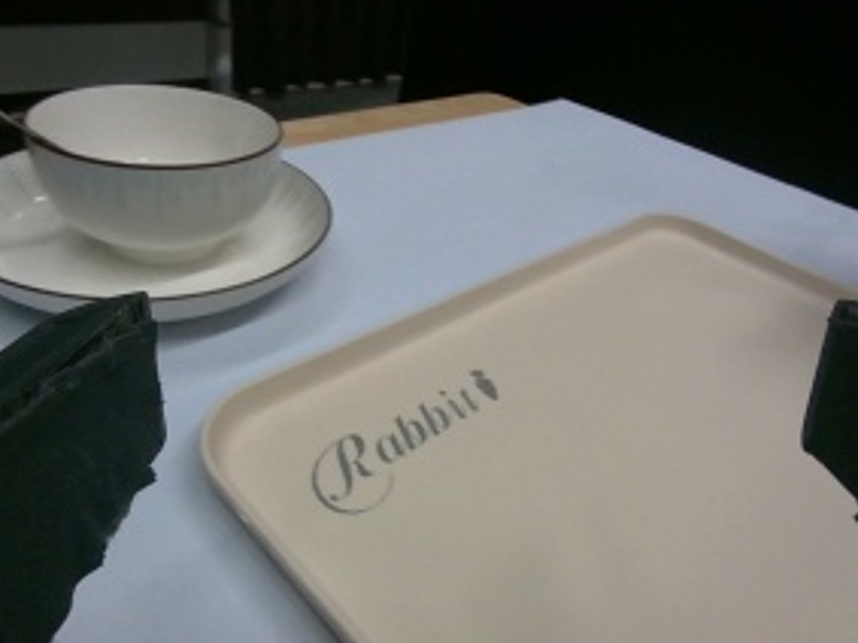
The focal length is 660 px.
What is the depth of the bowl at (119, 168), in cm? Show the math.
Physical size ≈ 10.2 cm
Edge pixels: (37, 174), (277, 174)
Size in the image = 277 − 37 = 240 px
Distance = focal length × physical size ÷ size in the image = 660 × 10.2 ÷ 240 = 28.0 cm
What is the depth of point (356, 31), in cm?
256.8
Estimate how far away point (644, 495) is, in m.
0.25
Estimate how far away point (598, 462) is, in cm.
26.5
